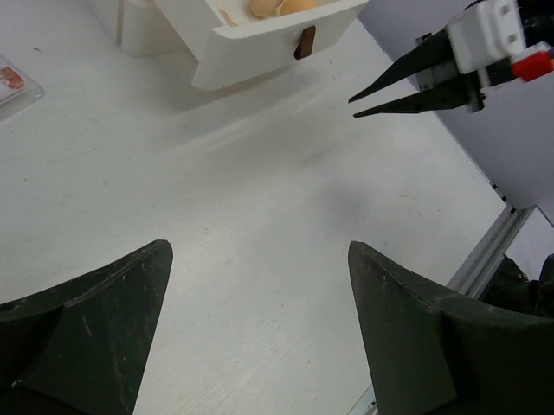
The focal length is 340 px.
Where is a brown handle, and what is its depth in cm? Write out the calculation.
Location: (305, 47)
Endpoints: (300, 58), (313, 26)
Apparent span = √((313 - 300)² + (58 - 26)²) = 35 px
Real span ≈ 3.8 cm
Distance from the camera = focal length × real span / apparent span = 340 × 3.8 / 35 = 36.9 cm
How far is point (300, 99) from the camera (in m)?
0.53
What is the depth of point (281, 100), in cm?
51.1
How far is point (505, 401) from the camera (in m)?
0.06
